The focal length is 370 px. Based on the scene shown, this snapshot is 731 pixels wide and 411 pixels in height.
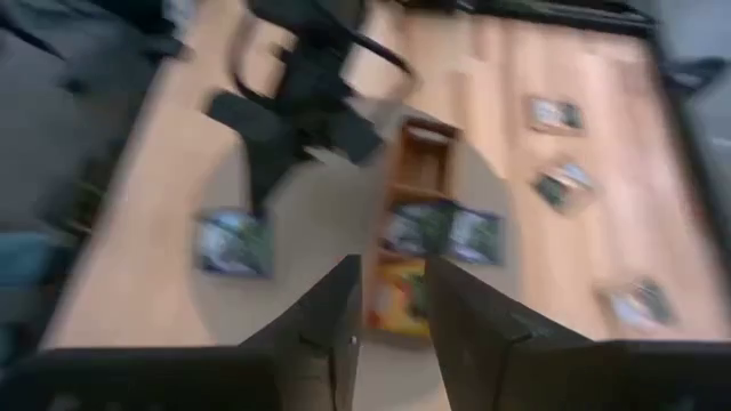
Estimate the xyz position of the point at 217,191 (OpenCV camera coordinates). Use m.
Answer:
(-0.169, -0.020, 0.432)

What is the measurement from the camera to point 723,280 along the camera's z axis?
1.434 ft

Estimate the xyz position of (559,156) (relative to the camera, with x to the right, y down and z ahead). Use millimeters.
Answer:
(264, -69, 496)

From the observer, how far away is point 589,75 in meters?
0.57

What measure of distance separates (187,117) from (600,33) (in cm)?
65.7

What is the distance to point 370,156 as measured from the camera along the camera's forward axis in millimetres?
308

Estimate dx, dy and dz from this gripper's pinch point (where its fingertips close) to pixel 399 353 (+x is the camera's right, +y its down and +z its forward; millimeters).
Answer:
(26, 128, 264)

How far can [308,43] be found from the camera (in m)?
0.29

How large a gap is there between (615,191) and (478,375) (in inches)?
20.25

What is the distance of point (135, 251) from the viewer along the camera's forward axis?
39.6 centimetres

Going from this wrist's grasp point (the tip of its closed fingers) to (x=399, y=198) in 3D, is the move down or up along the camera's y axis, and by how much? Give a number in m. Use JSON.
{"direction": "up", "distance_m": 0.030}

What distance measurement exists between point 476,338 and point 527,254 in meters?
0.40

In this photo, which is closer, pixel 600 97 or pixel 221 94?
pixel 221 94

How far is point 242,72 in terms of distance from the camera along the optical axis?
0.51m

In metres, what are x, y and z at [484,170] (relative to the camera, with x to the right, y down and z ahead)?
(0.157, -0.048, 0.476)

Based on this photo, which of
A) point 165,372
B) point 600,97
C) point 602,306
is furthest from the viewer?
point 600,97

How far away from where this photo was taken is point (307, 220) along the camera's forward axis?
426 mm

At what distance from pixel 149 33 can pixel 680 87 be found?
0.79m

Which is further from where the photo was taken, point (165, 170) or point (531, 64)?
point (531, 64)

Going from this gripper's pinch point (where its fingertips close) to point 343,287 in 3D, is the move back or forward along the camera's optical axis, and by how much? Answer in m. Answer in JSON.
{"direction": "back", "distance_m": 0.028}

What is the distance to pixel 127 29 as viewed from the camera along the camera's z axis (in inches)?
21.04

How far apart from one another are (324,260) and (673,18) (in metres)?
0.71

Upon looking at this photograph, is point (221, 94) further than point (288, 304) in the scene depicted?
No

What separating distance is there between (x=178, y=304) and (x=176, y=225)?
0.291ft

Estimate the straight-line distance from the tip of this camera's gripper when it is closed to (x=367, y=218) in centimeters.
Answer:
32.5

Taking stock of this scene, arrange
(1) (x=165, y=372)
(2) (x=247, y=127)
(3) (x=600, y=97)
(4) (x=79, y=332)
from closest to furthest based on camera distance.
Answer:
(1) (x=165, y=372) → (2) (x=247, y=127) → (4) (x=79, y=332) → (3) (x=600, y=97)

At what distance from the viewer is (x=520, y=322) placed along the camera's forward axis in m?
0.07
